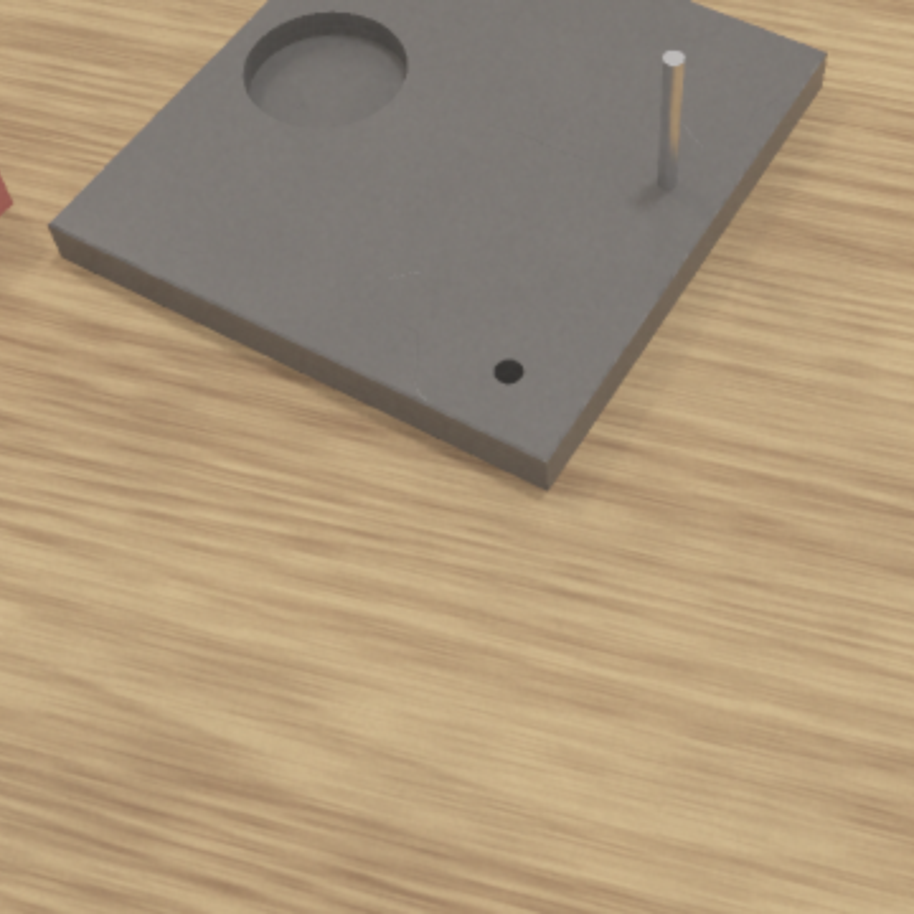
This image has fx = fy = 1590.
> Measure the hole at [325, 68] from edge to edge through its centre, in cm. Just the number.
3.5
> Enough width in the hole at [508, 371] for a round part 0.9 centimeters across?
no
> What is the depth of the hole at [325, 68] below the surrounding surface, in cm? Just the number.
0.6
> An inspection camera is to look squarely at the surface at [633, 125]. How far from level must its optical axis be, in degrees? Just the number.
90
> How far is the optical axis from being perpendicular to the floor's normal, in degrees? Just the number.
57
